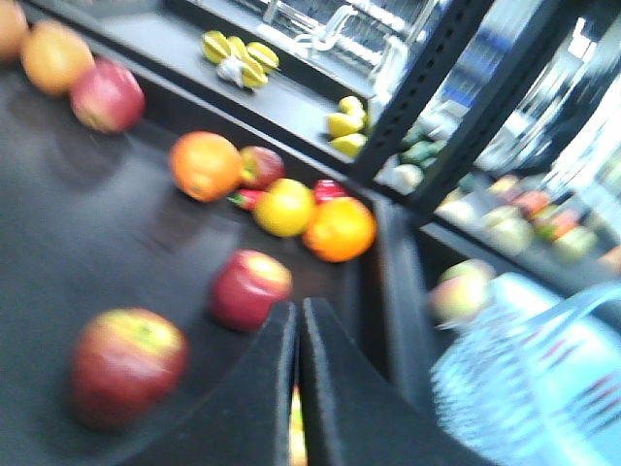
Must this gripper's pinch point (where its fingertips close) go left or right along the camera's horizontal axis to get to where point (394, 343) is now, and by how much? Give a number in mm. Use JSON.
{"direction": "right", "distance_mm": 102}

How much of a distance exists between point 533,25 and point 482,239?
0.41 meters

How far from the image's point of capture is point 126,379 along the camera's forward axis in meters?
0.31

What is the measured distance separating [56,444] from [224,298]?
18.4cm

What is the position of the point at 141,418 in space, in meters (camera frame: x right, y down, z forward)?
(-0.119, 0.157, 0.371)

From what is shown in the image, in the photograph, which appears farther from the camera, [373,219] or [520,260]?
[520,260]

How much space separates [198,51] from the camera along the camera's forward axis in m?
1.32

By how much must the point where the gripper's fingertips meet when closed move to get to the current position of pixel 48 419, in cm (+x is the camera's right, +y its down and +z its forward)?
(-17.2, 11.2, 21.5)

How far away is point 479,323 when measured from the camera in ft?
1.61

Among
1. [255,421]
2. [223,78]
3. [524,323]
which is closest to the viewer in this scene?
[255,421]

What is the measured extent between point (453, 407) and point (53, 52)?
0.69 m

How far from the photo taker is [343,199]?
0.72 meters

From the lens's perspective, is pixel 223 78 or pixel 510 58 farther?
pixel 223 78

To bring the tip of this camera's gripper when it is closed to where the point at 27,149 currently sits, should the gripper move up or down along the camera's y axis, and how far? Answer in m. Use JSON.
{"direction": "up", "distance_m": 0.108}

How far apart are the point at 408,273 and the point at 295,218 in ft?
0.57

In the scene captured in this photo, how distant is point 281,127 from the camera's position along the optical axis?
0.92m

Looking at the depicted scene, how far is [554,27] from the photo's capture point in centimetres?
72.1

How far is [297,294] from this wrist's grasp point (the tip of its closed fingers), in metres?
0.50

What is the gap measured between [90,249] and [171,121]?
37.6 cm

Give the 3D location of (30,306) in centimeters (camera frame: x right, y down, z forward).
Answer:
(-22.2, 7.7, 40.4)

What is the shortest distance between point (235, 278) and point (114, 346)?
6.43 inches

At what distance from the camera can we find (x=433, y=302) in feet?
2.47

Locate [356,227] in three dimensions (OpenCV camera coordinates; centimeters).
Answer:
(8.5, 2.1, 68.9)

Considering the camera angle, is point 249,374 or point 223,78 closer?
point 249,374

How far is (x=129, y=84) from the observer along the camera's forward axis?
26.99 inches

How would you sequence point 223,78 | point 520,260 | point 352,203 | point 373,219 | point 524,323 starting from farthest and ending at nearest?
1. point 223,78
2. point 520,260
3. point 373,219
4. point 352,203
5. point 524,323

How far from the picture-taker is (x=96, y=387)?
311 millimetres
